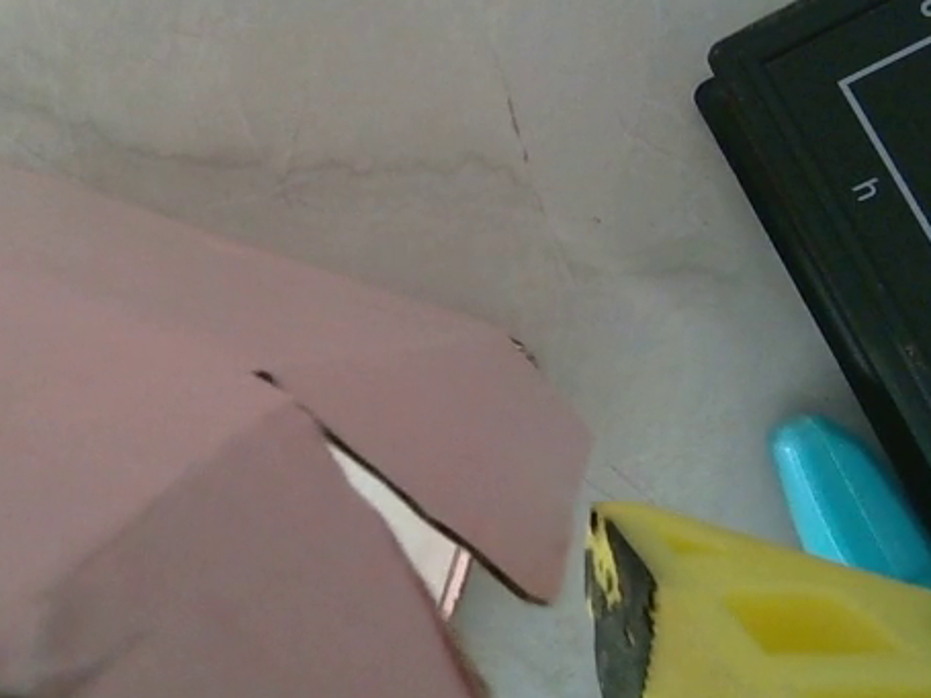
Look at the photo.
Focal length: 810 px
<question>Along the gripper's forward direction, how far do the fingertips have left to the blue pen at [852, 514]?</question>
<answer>About 5.6cm.</answer>
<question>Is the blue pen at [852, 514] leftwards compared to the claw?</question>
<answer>No.</answer>
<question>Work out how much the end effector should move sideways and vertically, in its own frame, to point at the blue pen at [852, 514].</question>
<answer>Right 9.6cm, then down 5.1cm.</answer>
